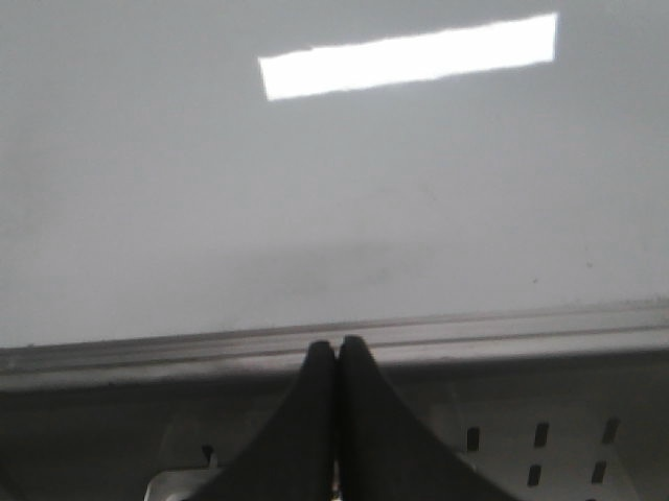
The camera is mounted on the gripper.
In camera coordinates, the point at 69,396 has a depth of 8.3 in.
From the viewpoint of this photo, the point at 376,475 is 2.6 in away.
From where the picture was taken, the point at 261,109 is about 9.0 in away.
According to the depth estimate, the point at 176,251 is 8.7 in from the camera.
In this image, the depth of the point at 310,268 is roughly 8.4 in.
